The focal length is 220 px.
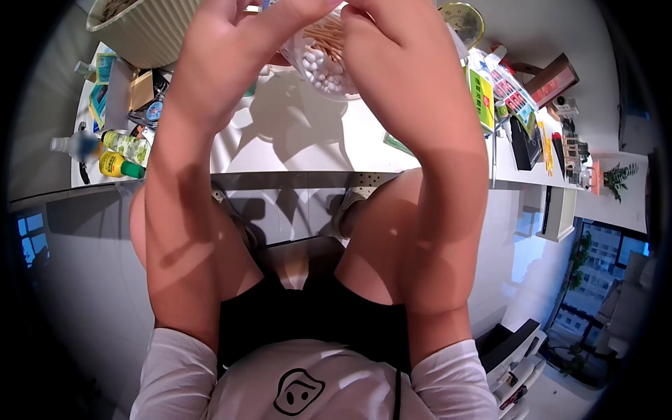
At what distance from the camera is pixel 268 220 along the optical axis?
2.044 feet

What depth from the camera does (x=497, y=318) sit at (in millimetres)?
1119

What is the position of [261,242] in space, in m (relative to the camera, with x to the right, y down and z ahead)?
(-0.221, 0.122, 0.609)

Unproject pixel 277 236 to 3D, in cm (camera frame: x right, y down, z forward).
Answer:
(-17.6, 10.5, 63.5)

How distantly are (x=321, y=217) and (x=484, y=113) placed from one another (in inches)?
20.98

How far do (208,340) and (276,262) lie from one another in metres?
0.30

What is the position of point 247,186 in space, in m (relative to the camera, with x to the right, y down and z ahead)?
(-0.407, -0.073, 0.939)

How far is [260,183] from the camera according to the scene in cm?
97.1

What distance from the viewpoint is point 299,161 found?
0.26 meters

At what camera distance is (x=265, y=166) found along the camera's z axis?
10.00 inches

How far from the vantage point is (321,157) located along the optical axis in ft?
0.88

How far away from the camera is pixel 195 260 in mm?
135

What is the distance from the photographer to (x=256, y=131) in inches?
9.74

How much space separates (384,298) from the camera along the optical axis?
10.01 inches
